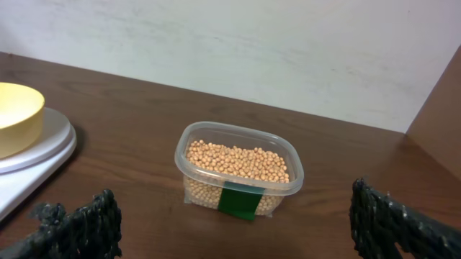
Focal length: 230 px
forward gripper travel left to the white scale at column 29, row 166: 6.0 in
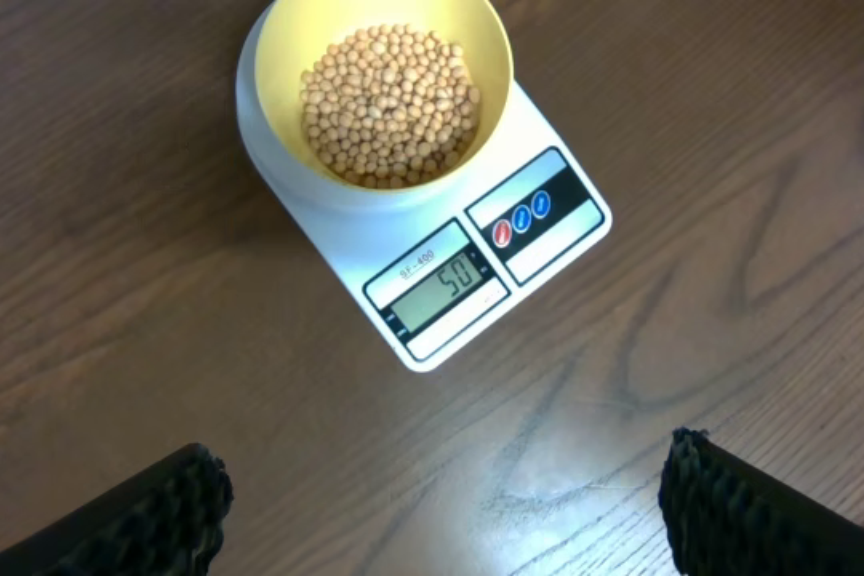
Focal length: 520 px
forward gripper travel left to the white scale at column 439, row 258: 8.0 in
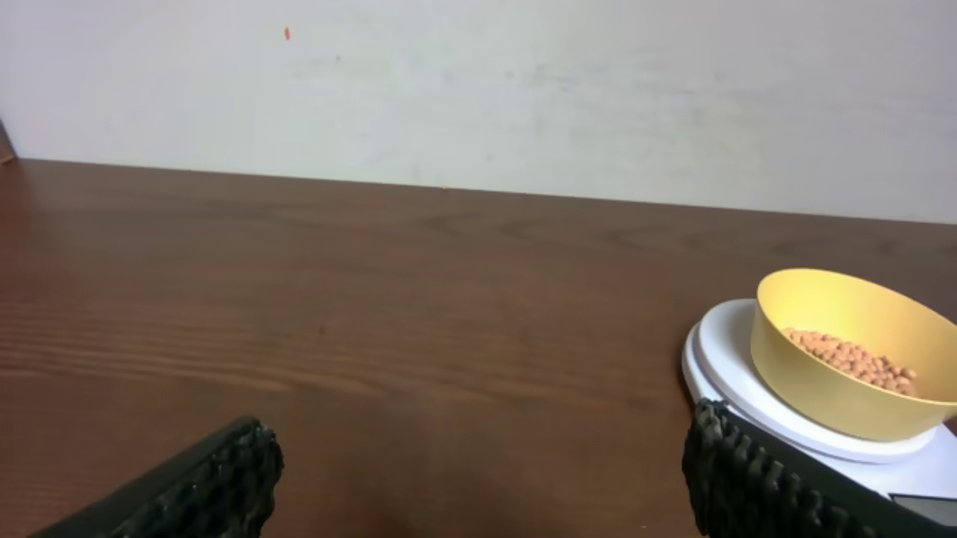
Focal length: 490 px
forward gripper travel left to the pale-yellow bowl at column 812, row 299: 8.6 in
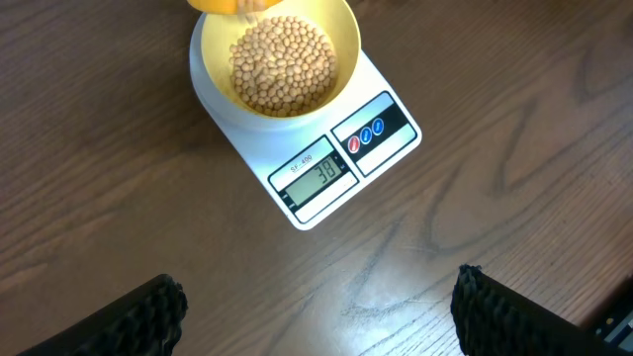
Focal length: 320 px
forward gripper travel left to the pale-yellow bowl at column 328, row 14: 8.9 in
